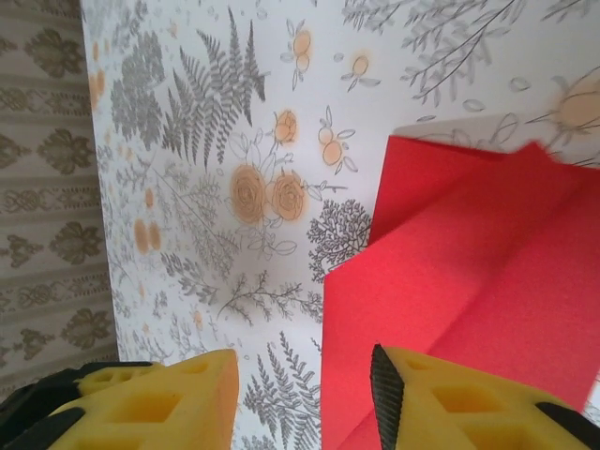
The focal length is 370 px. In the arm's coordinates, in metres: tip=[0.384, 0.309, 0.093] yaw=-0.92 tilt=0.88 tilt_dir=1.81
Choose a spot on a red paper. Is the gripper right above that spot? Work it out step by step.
Red paper: at (469, 282)
Going straight down, the gripper lands at: (433, 304)
Gap right in the picture ≈ 0.010 m
Gap up in the picture ≈ 0.010 m
Picture right, in the arm's axes = (cos(yaw), sin(yaw)) = (cos(-0.92), sin(-0.92)) = (0.606, -0.796)
Picture up, in the arm's axes = (-sin(yaw), cos(yaw)) = (0.796, 0.606)
Move = gap right × picture right + gap up × picture up = 0.010 × (0.606, -0.796) + 0.010 × (0.796, 0.606) = (0.014, -0.002) m
Goal = tip + move = (0.384, 0.309) + (0.014, -0.002) = (0.398, 0.307) m
Distance to move = √(0.014² + (-0.002)²) = 0.014 m
Lined up (within 0.02 m)? 0.014 < 0.02, so yes
